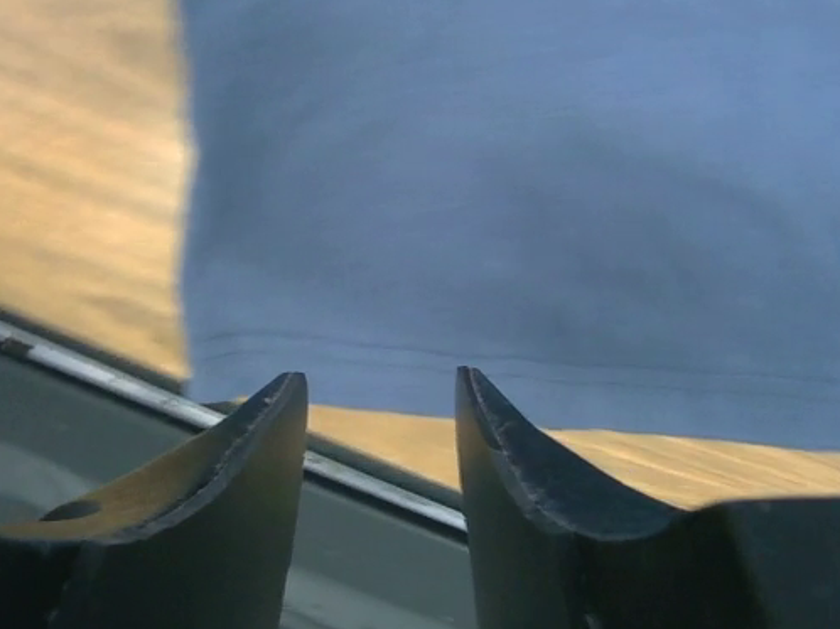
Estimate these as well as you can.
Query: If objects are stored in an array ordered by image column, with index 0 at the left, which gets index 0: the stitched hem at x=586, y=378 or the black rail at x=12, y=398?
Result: the black rail
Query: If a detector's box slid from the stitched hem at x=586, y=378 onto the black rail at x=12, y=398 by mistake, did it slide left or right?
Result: left
